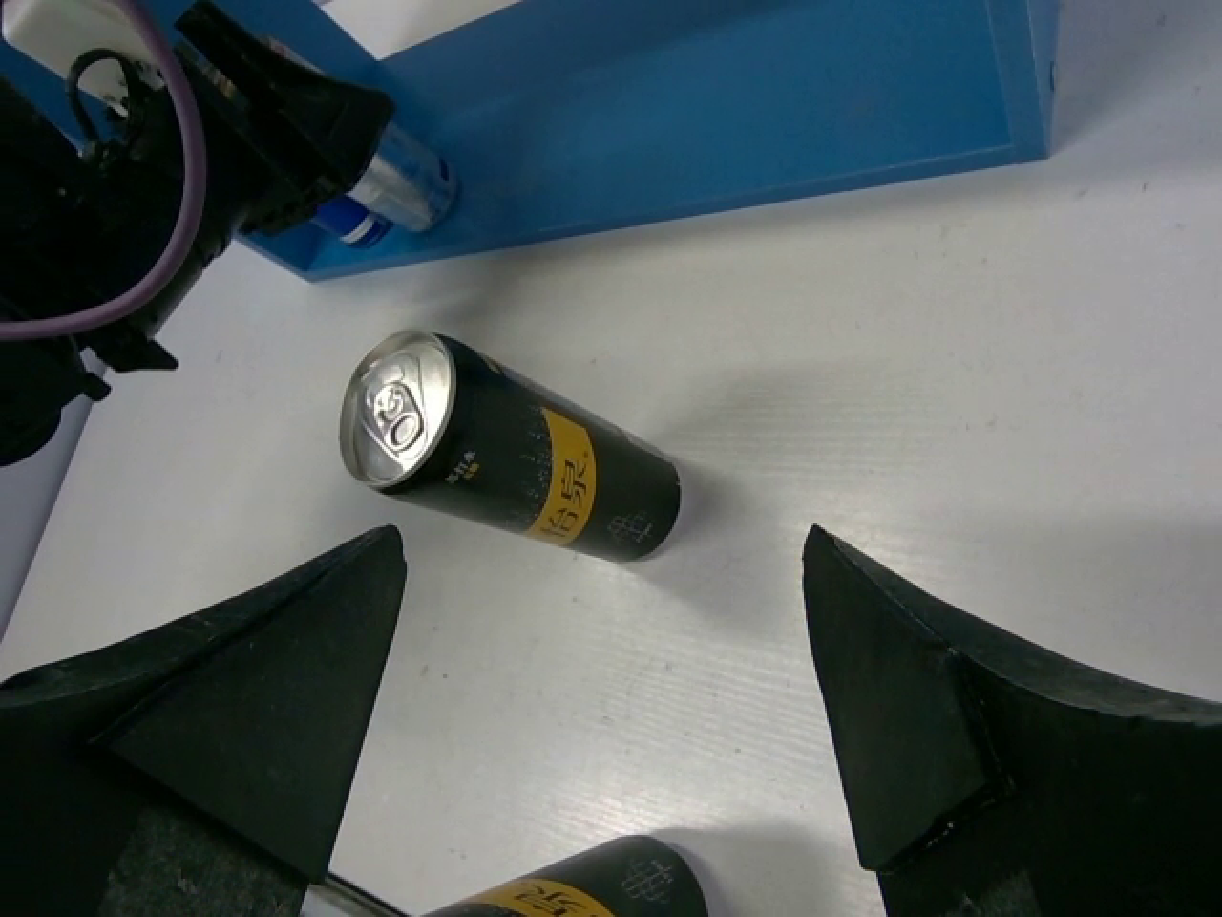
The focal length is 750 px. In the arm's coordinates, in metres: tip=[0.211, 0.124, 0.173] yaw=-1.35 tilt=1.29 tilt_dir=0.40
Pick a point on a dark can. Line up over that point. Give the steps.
Dark can: at (447, 430)
Where the gripper would land: (864, 640)
Gap right in the image ≈ -0.076 m
Gap up in the image ≈ 0.052 m
Image right, in the arm's axes = (cos(yaw), sin(yaw)) = (cos(-1.35), sin(-1.35)) = (0.219, -0.976)
Image up, in the arm's axes = (-sin(yaw), cos(yaw)) = (0.976, 0.219)
Move = gap right × image right + gap up × image up = -0.076 × (0.219, -0.976) + 0.052 × (0.976, 0.219) = (0.034, 0.086) m
New position = tip + move = (0.211, 0.124) + (0.034, 0.086) = (0.245, 0.210) m
Length of the move = √(0.034² + 0.086²) = 0.092 m
Lined up to begin with (within 0.02 m)? 0.092 ≥ 0.02, so no
